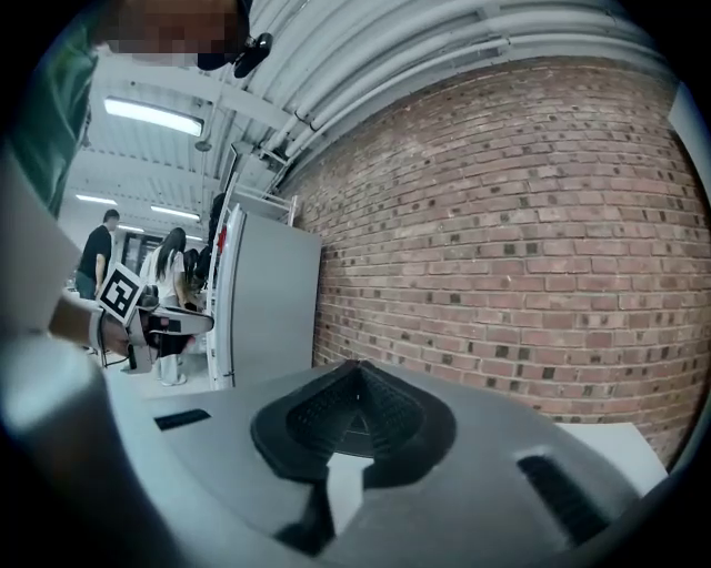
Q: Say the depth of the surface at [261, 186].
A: 213 cm.
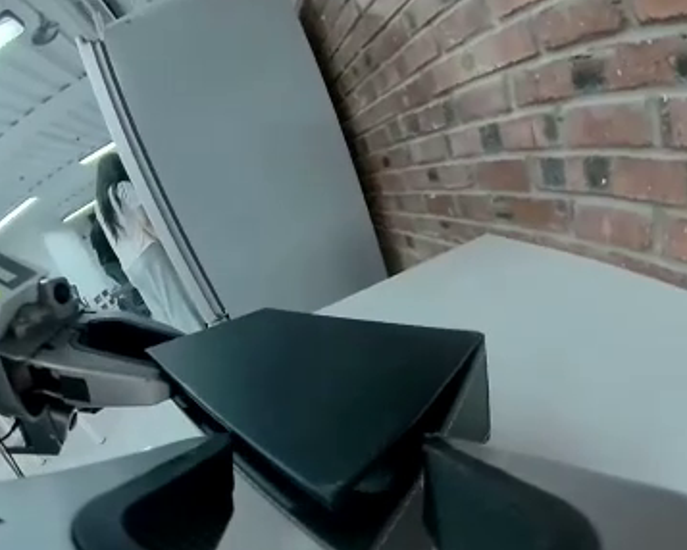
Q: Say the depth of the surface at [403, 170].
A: 70 cm.
